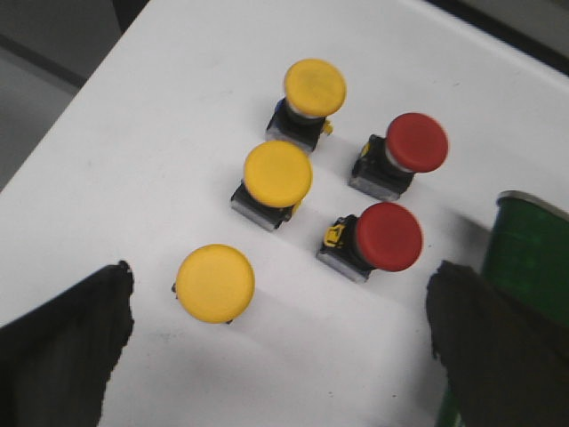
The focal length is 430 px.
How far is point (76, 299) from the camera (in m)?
0.082
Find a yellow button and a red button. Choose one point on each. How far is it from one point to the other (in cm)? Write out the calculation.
Yellow button: pixel (216, 277), depth ≈ 21.3 cm
Red button: pixel (388, 230), depth ≈ 23.6 cm
Gap in the image plane ≈ 9.1 cm
Depth gap = 23.6 - 21.3 = 2.3 cm
Straight-line distance = √(gap in the image plane² + depth gap²) = √(9.1² + 2.3²) = 9.4 cm
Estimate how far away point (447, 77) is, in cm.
36.3
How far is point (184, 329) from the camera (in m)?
0.274
